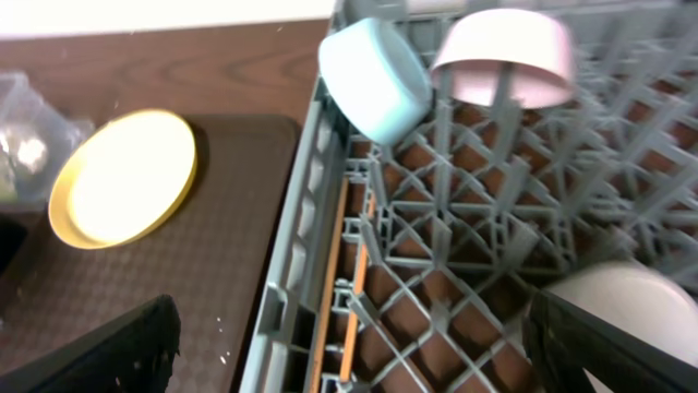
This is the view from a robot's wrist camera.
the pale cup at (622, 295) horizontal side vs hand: right
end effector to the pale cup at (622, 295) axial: 0.073 meters
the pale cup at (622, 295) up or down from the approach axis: down
